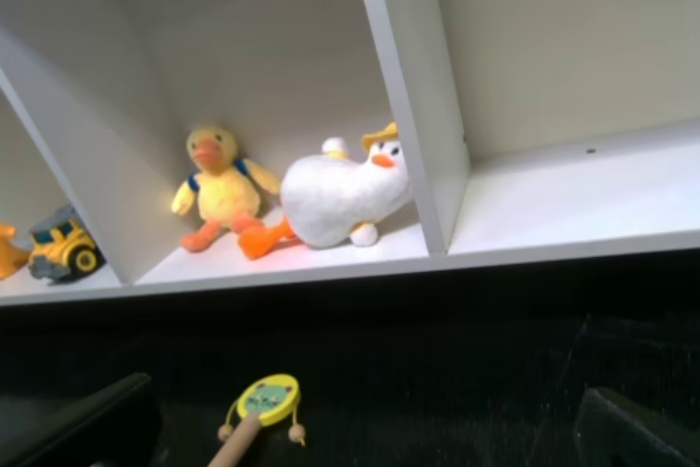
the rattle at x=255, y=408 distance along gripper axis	0.165m.
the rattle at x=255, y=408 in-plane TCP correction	Left by 0.092m, down by 0.192m.
